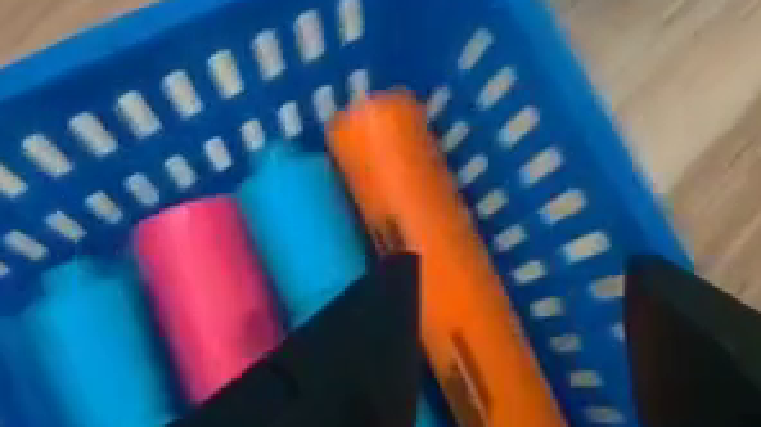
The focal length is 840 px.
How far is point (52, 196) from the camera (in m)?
0.128
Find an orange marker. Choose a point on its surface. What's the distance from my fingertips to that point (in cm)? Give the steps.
Where the fingertips would meet: pixel (530, 295), depth ≈ 11.0 cm
Orange marker: pixel (461, 333), depth ≈ 12.9 cm
Ahead = object depth − fingertip depth = 12.9 − 11.0 = 1.9 cm
Right of the fingertips ≈ -0.9 cm
Down from the fingertips ≈ 0.9 cm
Straight-line distance = √(ahead² + right² + down²) = √(1.9² + (-0.9)² + 0.9²) = 2.3 cm
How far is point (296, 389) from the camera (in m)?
0.068
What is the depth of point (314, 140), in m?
0.157
